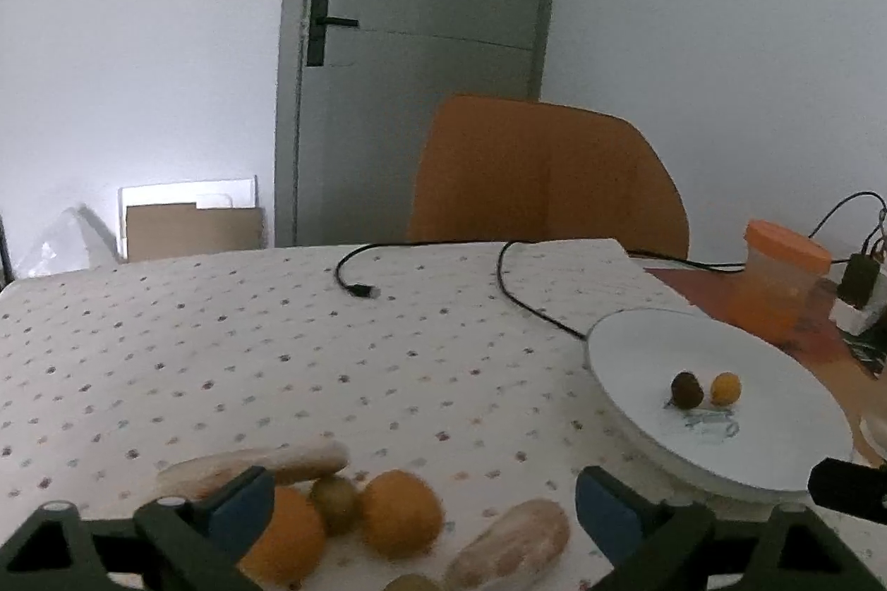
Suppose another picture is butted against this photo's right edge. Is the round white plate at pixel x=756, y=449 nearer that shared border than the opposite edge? yes
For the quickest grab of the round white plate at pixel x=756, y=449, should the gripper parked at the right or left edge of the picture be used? right
